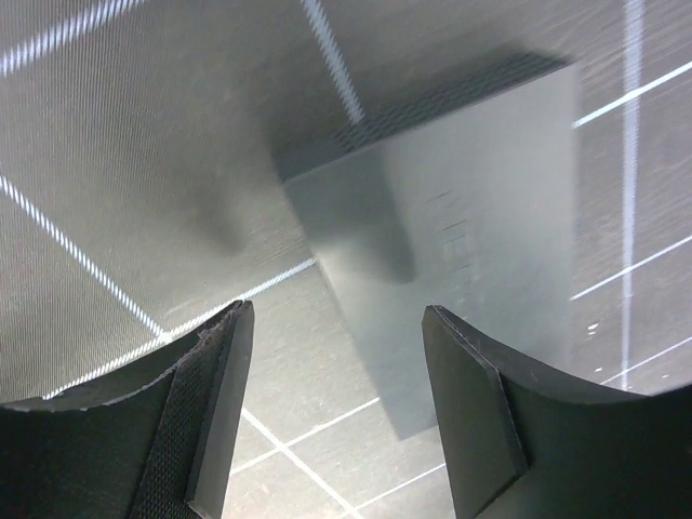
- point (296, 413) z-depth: 22.5 centimeters
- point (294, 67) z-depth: 13.3 centimeters
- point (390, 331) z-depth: 16.8 centimeters
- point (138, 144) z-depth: 13.3 centimeters
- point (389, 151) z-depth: 12.7 centimeters
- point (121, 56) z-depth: 12.0 centimeters
